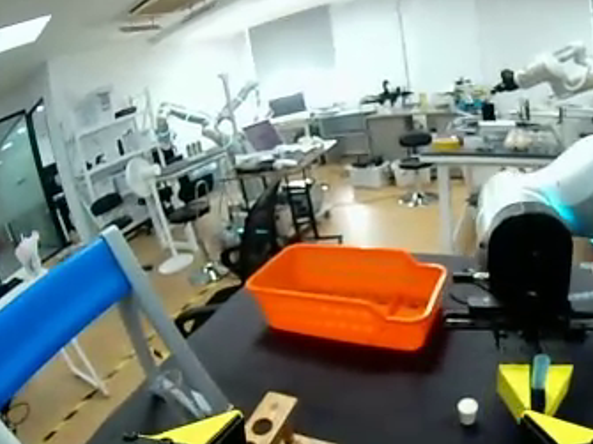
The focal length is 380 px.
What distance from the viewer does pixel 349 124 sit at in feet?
17.90

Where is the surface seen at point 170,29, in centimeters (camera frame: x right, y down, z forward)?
(-185.4, -268.5, 453.8)

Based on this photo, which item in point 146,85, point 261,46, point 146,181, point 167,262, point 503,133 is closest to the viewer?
point 503,133

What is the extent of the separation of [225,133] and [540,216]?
2913 millimetres

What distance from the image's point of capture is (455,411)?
0.36 metres

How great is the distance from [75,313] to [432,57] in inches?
207.94

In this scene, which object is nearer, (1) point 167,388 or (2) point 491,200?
(2) point 491,200

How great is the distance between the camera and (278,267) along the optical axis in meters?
0.66

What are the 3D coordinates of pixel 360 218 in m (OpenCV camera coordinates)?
(0.530, -0.031, 3.118)

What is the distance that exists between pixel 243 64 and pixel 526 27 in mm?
4628

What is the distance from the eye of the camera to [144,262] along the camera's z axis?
343.6 cm

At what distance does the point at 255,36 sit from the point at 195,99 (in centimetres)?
157.3

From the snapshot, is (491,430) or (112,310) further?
(112,310)

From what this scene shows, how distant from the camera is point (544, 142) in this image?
1452 millimetres

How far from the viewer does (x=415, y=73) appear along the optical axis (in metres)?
4.83

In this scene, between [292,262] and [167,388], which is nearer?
[167,388]

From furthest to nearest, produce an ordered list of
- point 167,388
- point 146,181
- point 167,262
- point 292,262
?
point 167,262, point 146,181, point 292,262, point 167,388

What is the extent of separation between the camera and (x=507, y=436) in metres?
0.31

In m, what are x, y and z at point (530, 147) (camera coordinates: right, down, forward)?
(1.037, -0.381, 1.461)

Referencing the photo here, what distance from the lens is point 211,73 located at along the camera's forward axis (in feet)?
19.13

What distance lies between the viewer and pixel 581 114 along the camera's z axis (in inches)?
130.52

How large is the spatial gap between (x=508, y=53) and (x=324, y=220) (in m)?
3.36

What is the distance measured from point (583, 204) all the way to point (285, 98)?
19.723 feet
